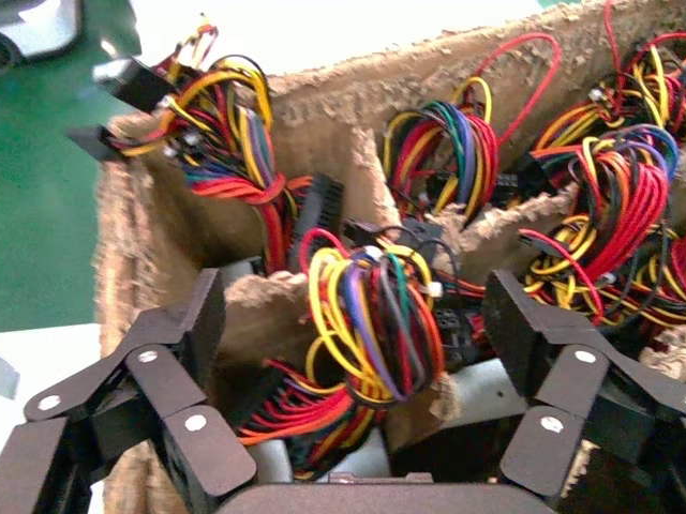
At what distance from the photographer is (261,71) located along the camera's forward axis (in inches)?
8.38

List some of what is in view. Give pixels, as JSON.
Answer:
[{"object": "power supply", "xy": [481, 391]}]

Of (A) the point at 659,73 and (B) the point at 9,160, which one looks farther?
(B) the point at 9,160

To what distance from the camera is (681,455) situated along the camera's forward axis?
87 mm

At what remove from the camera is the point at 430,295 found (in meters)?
0.169

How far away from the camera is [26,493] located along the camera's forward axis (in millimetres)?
69

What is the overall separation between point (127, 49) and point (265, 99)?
5.603 feet

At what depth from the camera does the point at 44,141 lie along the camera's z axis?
144.0 cm

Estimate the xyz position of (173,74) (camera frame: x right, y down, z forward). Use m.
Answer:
(-0.071, -0.076, 0.192)

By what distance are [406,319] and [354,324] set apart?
0.69 inches

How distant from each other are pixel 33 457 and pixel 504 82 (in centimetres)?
27.1

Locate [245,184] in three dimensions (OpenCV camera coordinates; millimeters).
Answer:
(-44, -33, 210)

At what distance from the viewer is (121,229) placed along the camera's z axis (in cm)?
19.5

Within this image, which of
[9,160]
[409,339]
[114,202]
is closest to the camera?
[409,339]

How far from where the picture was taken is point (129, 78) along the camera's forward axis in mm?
178

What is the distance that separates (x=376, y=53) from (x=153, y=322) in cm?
18.6

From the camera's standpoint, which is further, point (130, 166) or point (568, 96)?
point (568, 96)

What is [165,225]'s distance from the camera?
233 mm
